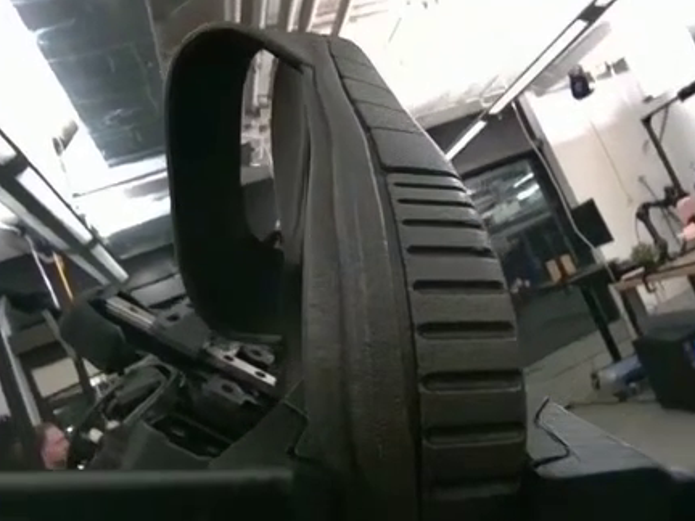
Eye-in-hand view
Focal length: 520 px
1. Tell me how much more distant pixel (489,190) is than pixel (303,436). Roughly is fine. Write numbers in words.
five thousand five hundred thirty-four millimetres
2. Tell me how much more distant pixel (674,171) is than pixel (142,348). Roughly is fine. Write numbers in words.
three thousand five hundred twenty-nine millimetres
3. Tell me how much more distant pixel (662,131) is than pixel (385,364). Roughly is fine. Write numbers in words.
three thousand seven hundred seventy-one millimetres
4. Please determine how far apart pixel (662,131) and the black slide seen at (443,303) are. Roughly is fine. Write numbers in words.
four thousand five hundred thirty-four millimetres
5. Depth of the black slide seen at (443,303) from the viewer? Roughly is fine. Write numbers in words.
sixty-nine millimetres
